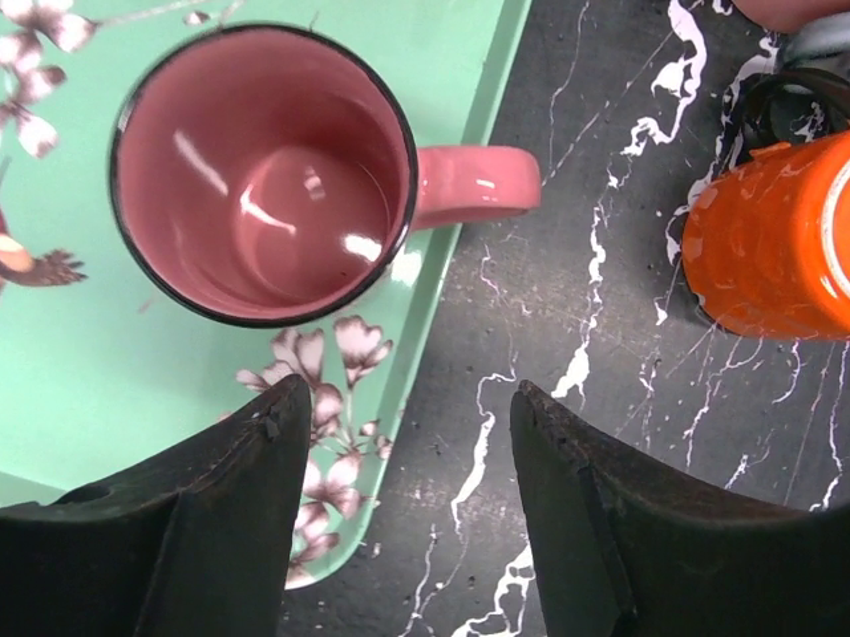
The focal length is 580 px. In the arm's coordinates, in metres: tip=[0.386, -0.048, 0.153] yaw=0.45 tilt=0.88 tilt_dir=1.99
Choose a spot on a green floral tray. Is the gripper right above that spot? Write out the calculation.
Green floral tray: pixel (35, 388)
Where the gripper would land: (400, 360)
Error right in the image ≈ -0.178 m
Error up in the image ≈ -0.014 m
Image right, in the arm's axes = (cos(yaw), sin(yaw)) = (cos(0.45), sin(0.45)) = (0.900, 0.435)
Image up, in the arm's axes = (-sin(yaw), cos(yaw)) = (-0.435, 0.900)
Move = error right · image right + error up · image up = -0.178 · (0.900, 0.435) + (-0.014) · (-0.435, 0.900) = (-0.154, -0.090) m
Goal = tip + move = (0.386, -0.048) + (-0.154, -0.090) = (0.232, -0.138) m
Distance to move = √((-0.154)² + (-0.090)²) = 0.178 m
Lined up (within 0.02 m)? 0.178 ≥ 0.02, so no
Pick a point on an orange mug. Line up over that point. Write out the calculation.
Orange mug: pixel (836, 235)
Where the gripper would land: (400, 360)
Error right in the image ≈ 0.155 m
Error up in the image ≈ 0.050 m
Image right, in the arm's axes = (cos(yaw), sin(yaw)) = (cos(0.45), sin(0.45)) = (0.900, 0.435)
Image up, in the arm's axes = (-sin(yaw), cos(yaw)) = (-0.435, 0.900)
Move = error right · image right + error up · image up = 0.155 · (0.900, 0.435) + 0.050 · (-0.435, 0.900) = (0.118, 0.112) m
Goal = tip + move = (0.386, -0.048) + (0.118, 0.112) = (0.504, 0.064) m
Distance to move = √(0.118² + 0.112²) = 0.163 m
Lined up before moving (within 0.02 m)? 0.163 ≥ 0.02, so no
